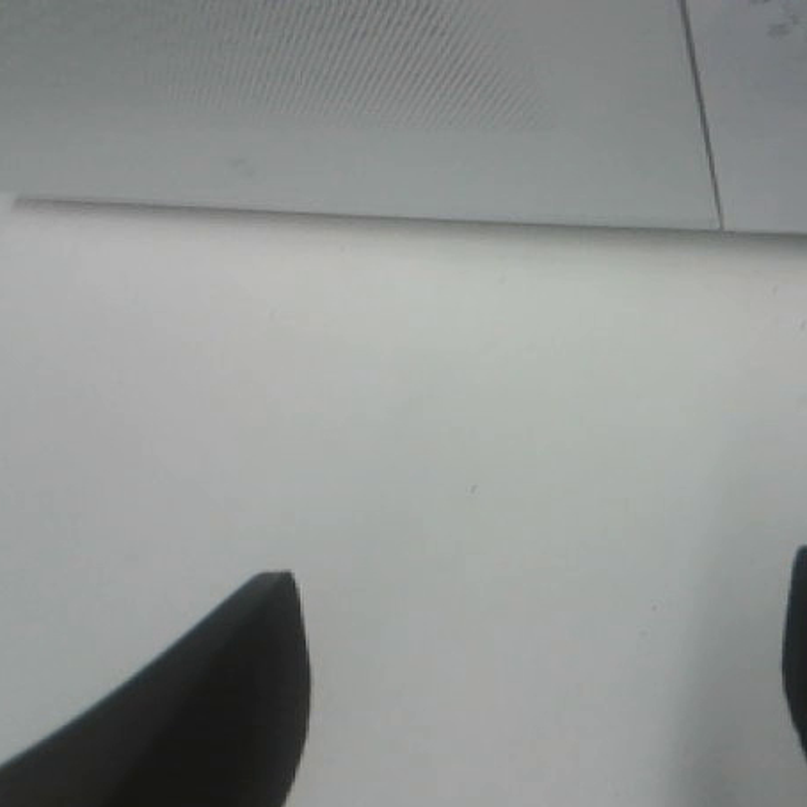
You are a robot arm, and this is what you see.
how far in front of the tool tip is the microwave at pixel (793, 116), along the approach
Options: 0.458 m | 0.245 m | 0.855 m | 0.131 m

0.131 m

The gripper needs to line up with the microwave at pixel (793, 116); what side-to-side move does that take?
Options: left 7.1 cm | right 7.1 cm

right 7.1 cm

